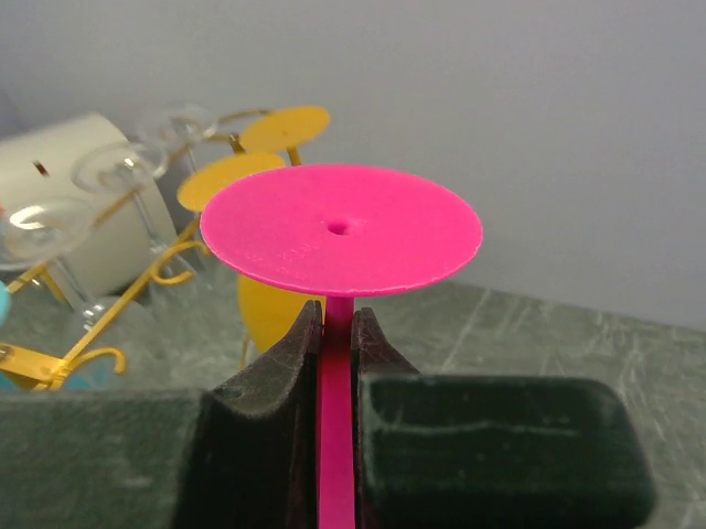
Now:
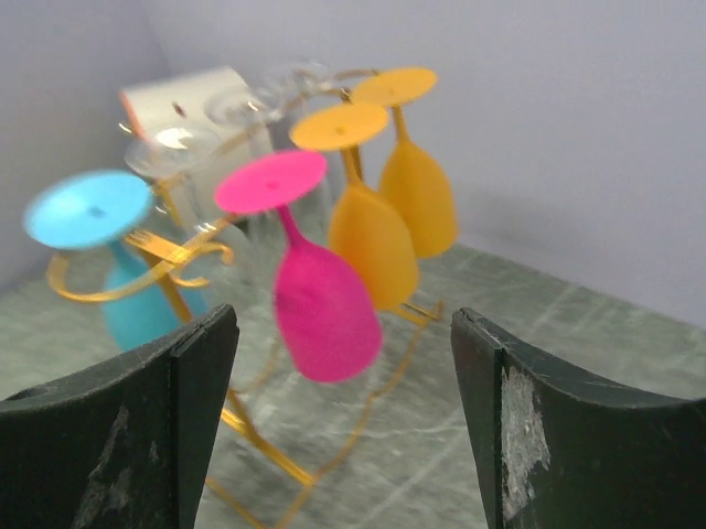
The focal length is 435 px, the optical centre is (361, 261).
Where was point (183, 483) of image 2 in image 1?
on the gripper
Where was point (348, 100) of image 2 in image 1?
[238, 147]
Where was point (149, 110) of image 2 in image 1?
[5, 174]
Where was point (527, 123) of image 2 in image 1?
[422, 144]
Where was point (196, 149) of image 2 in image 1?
[65, 225]
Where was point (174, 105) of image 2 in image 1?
[36, 164]
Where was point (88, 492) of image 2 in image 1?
on the gripper
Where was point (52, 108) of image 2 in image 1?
out of view
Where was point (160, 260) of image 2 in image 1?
[33, 376]
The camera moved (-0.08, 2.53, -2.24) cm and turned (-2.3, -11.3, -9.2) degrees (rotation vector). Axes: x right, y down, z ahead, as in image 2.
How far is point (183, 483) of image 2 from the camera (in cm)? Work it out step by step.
Same point in image 1: it moves with the camera, so can't triangulate
Estimated depth ≈ 10.0 cm
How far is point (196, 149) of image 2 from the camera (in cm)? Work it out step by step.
Same point in image 1: (65, 225)
Lens distortion: small
Corrected for the turn = (65, 225) rotated by (2.3, 11.3, 9.2) degrees = (185, 176)
Disparity in y = 176 − 149 = 27 px
Pixels from centre = 176 − 261 = -85 px
Depth = (focal length × move down − pixels from centre × move ahead) ÷ disparity = (435 × 2.53 − (-85) × (-2.24)) ÷ 27 = (1100.55 − 190.4) ÷ 27 = 910.15 ÷ 27 = 33.7 cm
